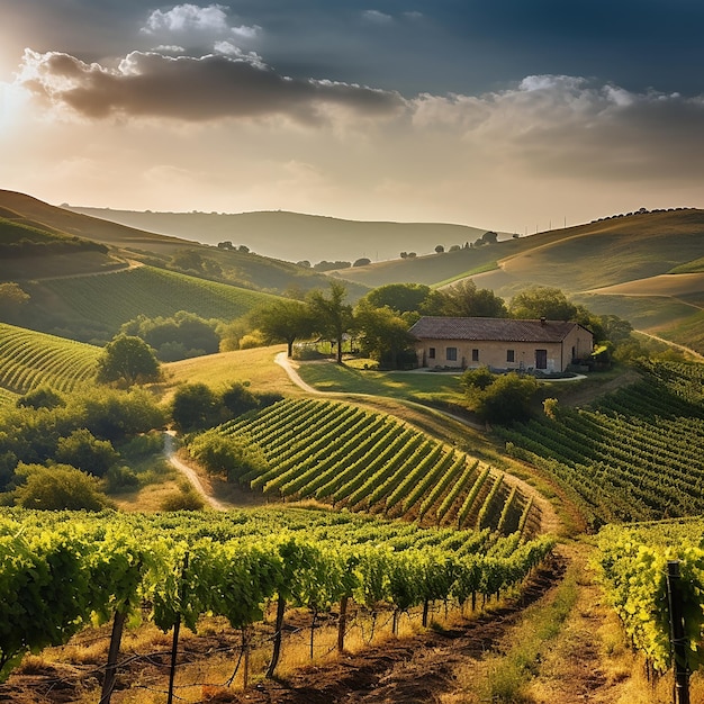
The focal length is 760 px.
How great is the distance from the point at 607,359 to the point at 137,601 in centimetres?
7034

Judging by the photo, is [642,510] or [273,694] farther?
[642,510]

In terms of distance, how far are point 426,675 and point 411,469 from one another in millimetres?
35123

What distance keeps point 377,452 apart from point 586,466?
1492cm

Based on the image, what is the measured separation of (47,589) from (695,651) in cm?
999

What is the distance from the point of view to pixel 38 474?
1850 inches

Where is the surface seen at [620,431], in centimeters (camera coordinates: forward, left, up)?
(6062, -2127, -629)

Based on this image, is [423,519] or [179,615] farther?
[423,519]

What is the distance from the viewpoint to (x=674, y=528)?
36.0 metres

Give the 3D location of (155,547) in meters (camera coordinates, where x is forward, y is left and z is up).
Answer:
(13.64, 3.50, -3.48)

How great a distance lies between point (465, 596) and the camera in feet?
84.2

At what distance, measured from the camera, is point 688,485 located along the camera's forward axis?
50719 mm

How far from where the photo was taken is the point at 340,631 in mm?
17719

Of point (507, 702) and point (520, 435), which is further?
point (520, 435)

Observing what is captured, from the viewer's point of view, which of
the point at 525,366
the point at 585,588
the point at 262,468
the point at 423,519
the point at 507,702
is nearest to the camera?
the point at 507,702

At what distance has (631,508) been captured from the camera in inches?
1889

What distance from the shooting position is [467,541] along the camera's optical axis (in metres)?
34.4

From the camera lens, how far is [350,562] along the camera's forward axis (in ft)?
65.2

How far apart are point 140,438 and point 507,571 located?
41941mm

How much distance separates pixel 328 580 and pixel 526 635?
5829 millimetres

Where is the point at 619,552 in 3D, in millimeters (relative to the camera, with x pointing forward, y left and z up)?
(22547, -7878, -5921)

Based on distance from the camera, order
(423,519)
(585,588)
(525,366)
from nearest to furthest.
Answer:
1. (585,588)
2. (423,519)
3. (525,366)

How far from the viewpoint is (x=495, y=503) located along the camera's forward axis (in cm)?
4616
